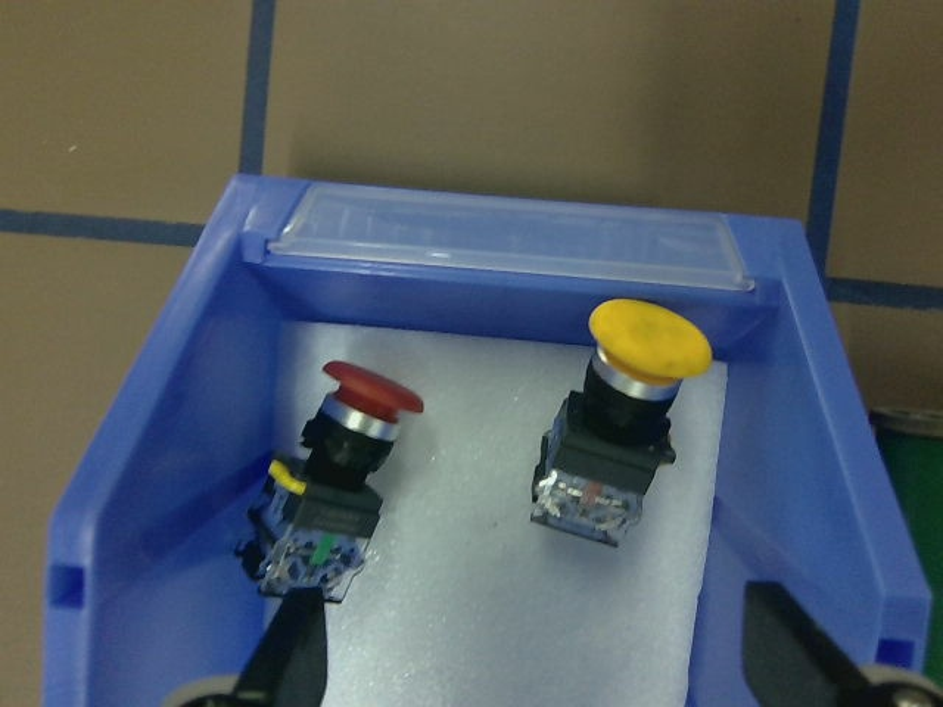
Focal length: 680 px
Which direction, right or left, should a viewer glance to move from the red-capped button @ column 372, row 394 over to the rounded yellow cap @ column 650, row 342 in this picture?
right
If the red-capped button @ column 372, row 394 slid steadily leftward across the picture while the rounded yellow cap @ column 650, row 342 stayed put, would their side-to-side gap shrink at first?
no
